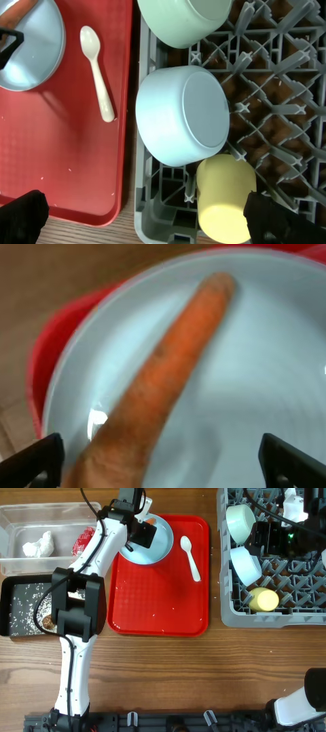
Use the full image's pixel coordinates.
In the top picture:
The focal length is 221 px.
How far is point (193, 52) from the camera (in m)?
0.310
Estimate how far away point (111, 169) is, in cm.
37.0
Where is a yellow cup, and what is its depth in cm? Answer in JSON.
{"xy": [225, 197], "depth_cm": 22.7}
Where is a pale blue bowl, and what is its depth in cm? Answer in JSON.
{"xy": [184, 115], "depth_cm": 20.2}
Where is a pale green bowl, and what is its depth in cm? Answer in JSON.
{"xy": [184, 21], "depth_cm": 22.1}
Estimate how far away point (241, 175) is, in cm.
25.2
